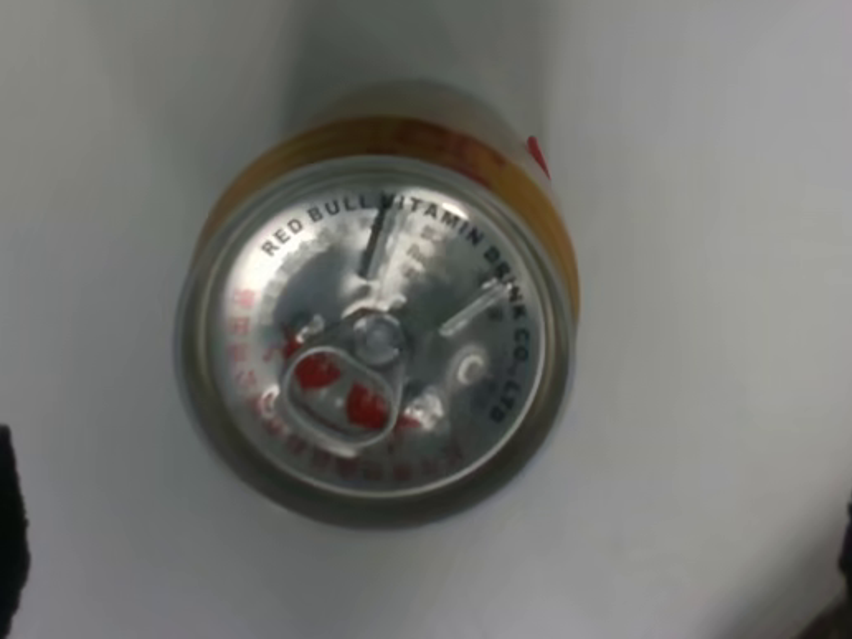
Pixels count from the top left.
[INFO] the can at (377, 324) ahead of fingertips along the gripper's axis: 3 centimetres
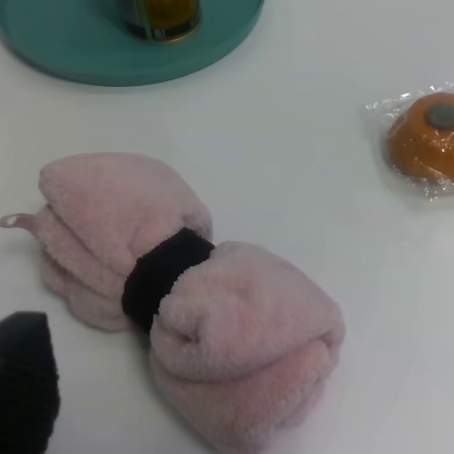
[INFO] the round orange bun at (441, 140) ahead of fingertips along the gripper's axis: 31 centimetres
